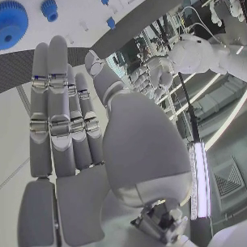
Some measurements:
Q: Which lies at the greater depth: the spot at (x=99, y=44) or the spot at (x=89, y=20)?
A: the spot at (x=99, y=44)
Q: depth from camera for the spot at (x=83, y=45)
Round it.
A: 30 cm
Q: Guess how far the spot at (x=139, y=25) is from the lens. Round it.
A: 46 cm
